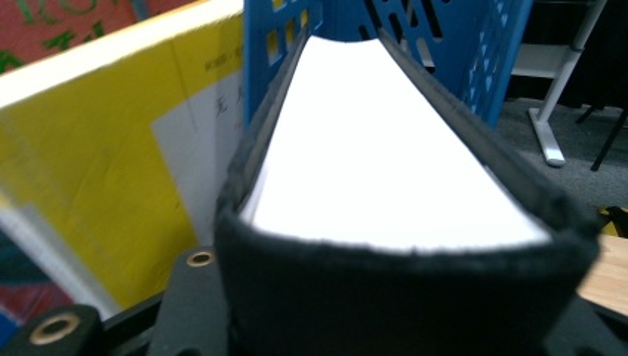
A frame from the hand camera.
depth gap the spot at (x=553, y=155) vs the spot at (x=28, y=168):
55.9 inches
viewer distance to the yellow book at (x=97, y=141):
3.4 inches
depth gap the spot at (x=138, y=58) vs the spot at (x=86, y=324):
1.1 inches
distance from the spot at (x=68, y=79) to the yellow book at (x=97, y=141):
0.7 inches
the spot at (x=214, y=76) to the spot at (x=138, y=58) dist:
1.2 inches
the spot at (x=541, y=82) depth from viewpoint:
72.8 inches
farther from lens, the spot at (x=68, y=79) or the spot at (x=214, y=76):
The spot at (x=214, y=76)
